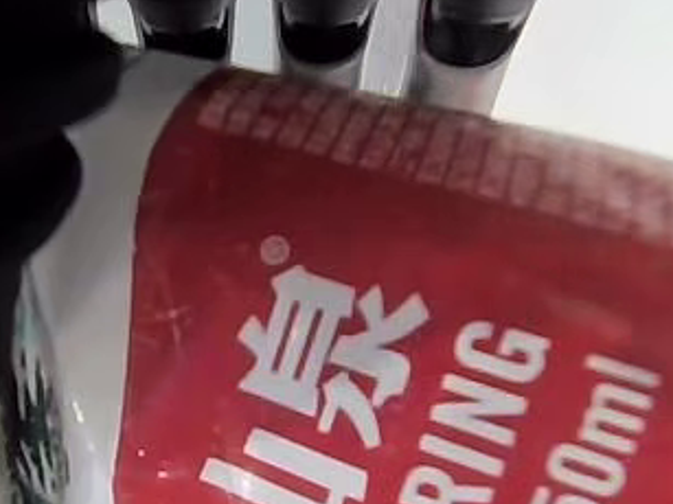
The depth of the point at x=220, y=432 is 0.072 metres.
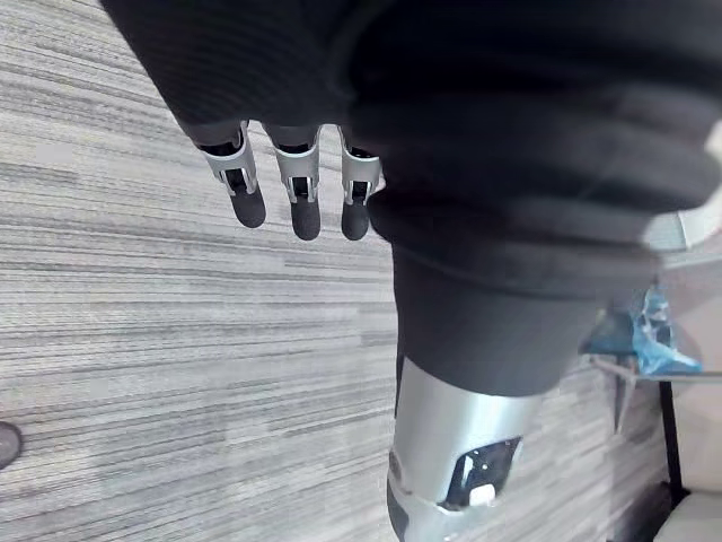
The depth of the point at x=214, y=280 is 0.554 metres.
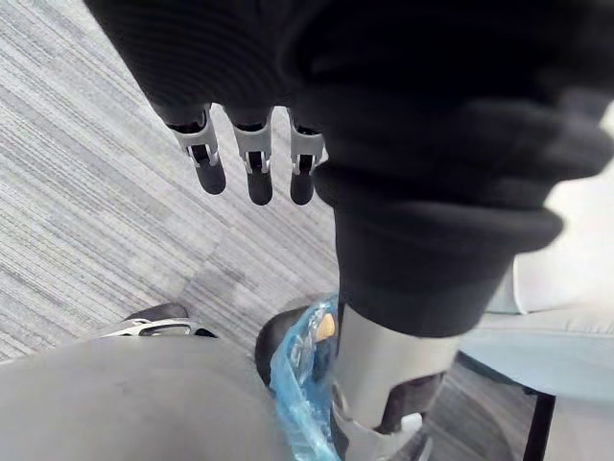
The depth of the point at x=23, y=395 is 0.142 metres.
